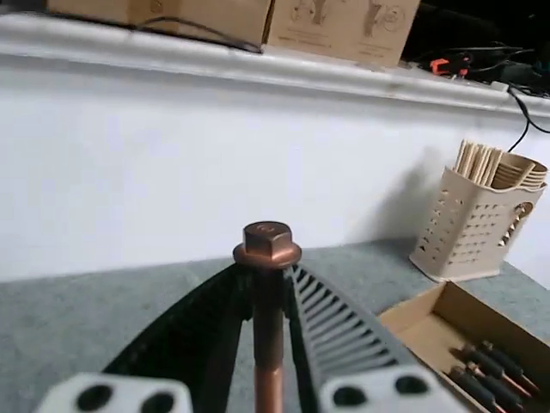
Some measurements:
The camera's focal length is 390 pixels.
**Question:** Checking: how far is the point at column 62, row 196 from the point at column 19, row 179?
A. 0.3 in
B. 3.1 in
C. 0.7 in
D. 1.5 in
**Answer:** D

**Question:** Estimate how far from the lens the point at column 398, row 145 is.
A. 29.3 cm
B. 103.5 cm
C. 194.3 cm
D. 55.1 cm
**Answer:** D

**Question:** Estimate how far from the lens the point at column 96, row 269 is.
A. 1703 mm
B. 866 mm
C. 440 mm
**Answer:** C

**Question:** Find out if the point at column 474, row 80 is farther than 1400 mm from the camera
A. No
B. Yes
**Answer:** A

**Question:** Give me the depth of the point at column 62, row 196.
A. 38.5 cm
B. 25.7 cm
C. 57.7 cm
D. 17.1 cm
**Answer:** A

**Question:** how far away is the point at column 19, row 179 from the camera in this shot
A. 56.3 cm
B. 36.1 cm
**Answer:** B

